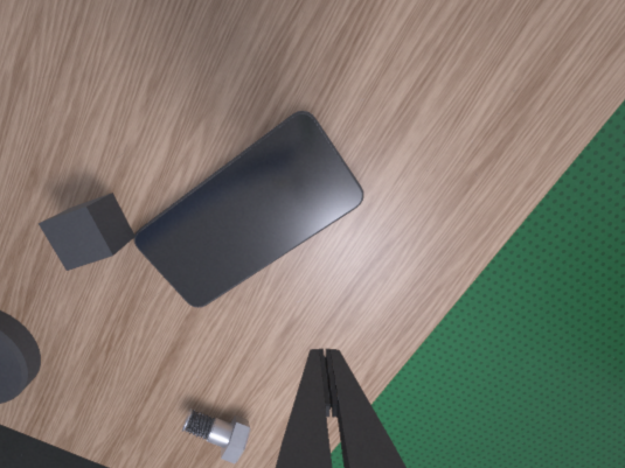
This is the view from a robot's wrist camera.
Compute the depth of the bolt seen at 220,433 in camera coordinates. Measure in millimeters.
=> Its depth is about 319 mm.
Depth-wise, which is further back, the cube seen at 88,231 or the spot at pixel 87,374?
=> The spot at pixel 87,374 lies farther out.
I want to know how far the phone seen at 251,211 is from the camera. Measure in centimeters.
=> It's 26 cm away.
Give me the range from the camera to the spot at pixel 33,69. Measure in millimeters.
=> I'd estimate 235 mm.
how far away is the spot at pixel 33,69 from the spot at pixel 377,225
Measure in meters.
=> ~0.26 m
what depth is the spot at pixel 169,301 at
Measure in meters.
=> Approximately 0.30 m.
